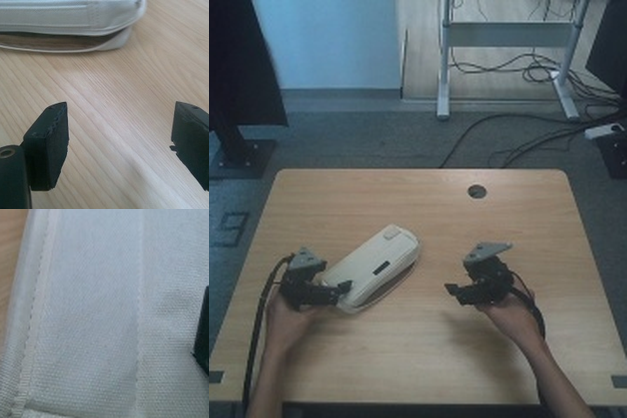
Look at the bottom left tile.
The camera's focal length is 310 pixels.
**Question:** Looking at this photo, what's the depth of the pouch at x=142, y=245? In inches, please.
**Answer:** 5.7 in.

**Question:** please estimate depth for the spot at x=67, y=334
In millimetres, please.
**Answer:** 103 mm.

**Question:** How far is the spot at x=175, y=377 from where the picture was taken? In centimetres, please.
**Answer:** 10.5 cm.

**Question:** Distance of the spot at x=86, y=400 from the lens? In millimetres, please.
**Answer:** 92 mm.

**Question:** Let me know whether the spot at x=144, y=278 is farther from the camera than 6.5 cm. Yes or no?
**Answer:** Yes.

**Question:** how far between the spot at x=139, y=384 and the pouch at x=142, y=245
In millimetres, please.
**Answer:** 70 mm.

